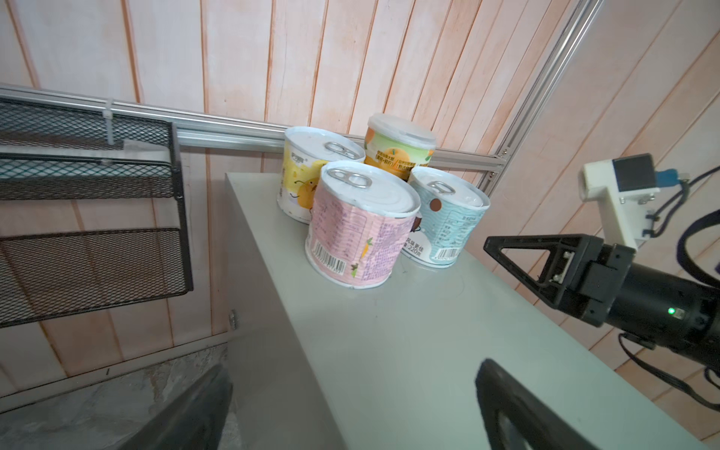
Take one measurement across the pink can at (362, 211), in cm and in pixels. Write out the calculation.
Real size ≈ 9.6 cm
Endpoints: (339, 284), (377, 168)
Size in the image = √((377 - 339)² + (284 - 168)²) = 122 px
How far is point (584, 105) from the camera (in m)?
0.574
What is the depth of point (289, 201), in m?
0.229
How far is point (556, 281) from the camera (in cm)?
22.7
